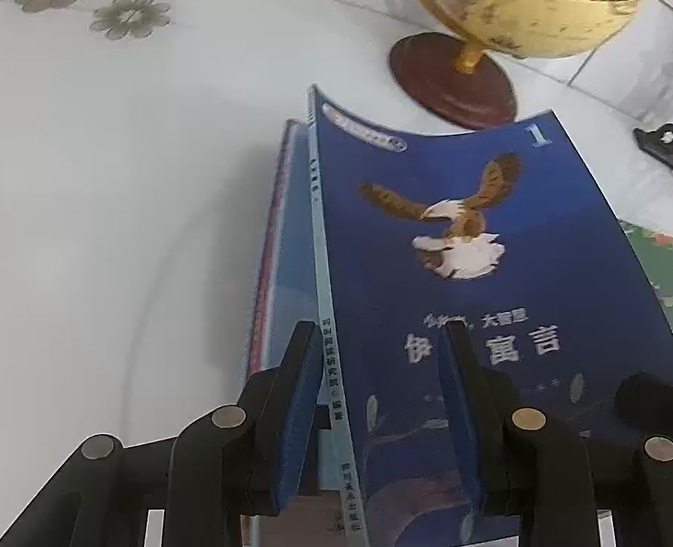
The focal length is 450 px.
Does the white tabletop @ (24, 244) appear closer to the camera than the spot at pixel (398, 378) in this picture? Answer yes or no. No.
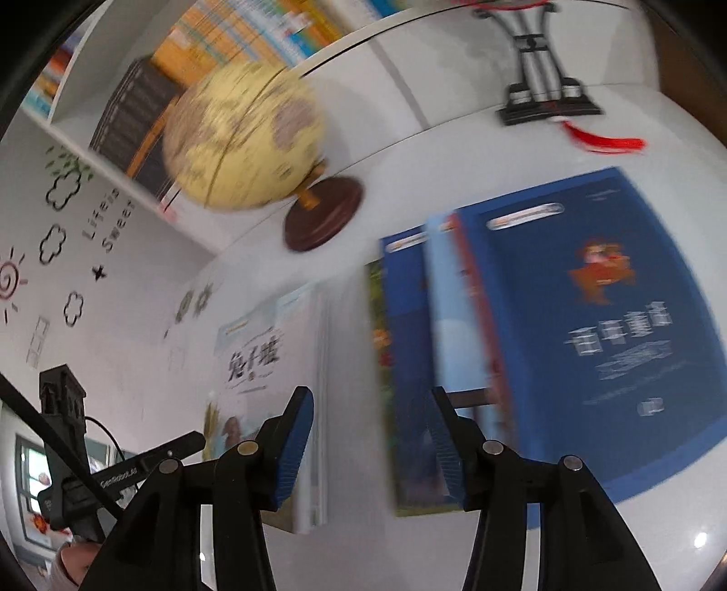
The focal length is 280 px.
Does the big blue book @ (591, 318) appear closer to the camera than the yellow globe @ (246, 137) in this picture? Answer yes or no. Yes.
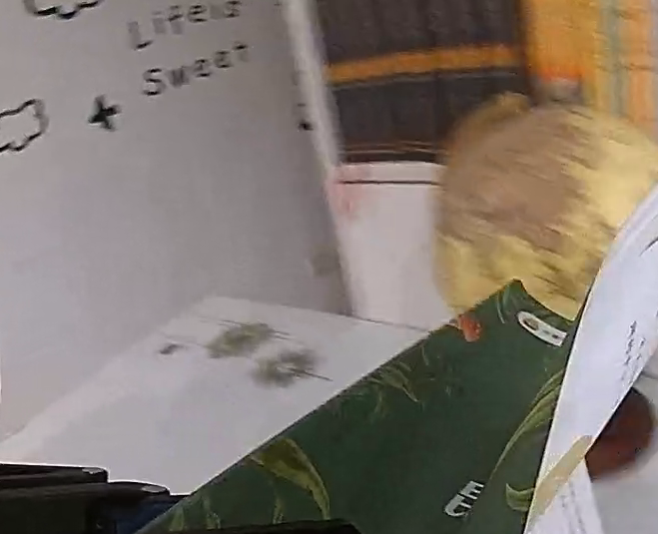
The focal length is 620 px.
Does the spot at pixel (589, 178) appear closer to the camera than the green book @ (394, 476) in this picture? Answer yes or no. No.
